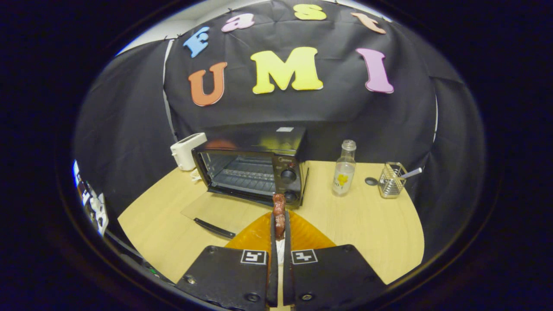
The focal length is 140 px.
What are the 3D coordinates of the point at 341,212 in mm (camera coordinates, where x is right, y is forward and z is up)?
(185, 341, -178)

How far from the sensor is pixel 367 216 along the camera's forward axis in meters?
0.303

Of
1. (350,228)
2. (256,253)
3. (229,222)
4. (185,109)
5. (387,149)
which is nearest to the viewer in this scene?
(256,253)

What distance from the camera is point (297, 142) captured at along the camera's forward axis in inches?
14.38

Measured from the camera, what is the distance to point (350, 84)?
0.496 m

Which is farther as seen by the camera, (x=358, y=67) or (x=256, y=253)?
(x=358, y=67)

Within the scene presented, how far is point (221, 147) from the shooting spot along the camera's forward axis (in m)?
0.386

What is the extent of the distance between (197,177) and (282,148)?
0.487m

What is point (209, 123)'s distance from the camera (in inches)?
31.65

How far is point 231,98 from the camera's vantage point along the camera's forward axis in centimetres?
69.4

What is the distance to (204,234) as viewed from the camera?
299 mm

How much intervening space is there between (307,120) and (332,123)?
0.124m

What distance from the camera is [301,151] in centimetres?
35.5

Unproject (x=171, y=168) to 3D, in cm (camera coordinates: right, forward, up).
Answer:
(-81.9, 83.0, -9.4)

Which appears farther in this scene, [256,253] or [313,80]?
[313,80]

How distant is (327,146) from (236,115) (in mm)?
535

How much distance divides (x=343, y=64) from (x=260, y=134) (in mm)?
555

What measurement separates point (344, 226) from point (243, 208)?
302mm

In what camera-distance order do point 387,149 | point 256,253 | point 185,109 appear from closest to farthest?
point 256,253
point 387,149
point 185,109

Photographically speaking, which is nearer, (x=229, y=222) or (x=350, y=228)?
(x=350, y=228)

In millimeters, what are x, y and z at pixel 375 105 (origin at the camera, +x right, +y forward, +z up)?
(471, 498, 289)

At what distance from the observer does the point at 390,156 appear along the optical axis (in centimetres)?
57.8

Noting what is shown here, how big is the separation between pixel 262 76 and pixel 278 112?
0.792 feet
